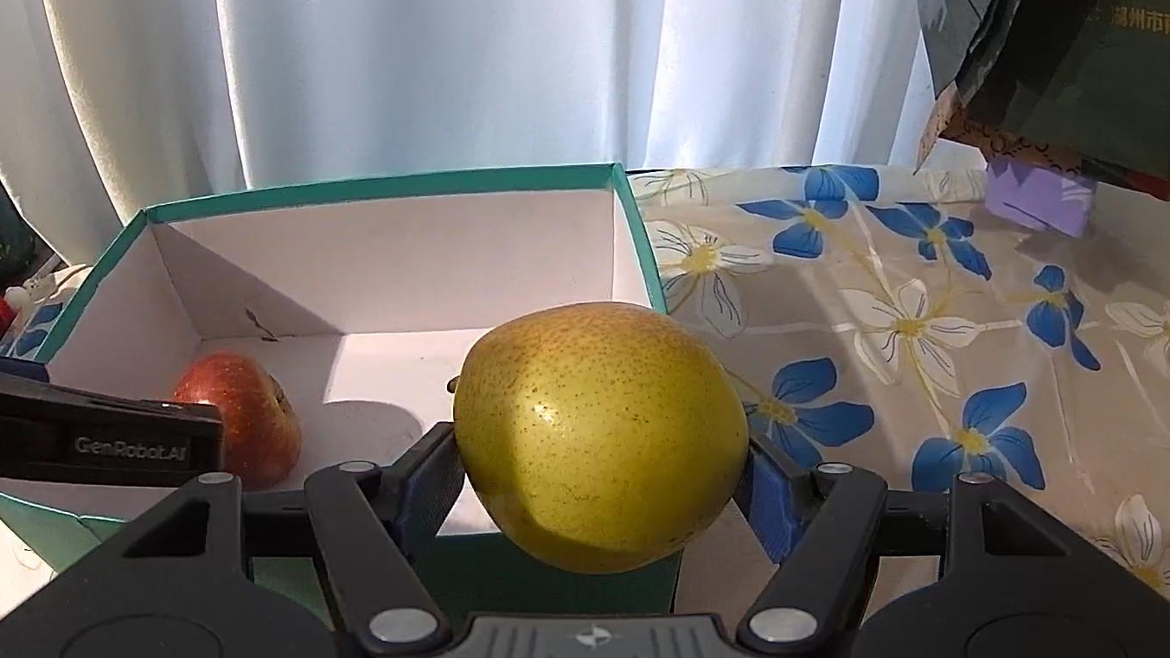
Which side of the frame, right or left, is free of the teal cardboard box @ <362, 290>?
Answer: right
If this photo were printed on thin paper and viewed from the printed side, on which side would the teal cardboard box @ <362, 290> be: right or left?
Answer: left
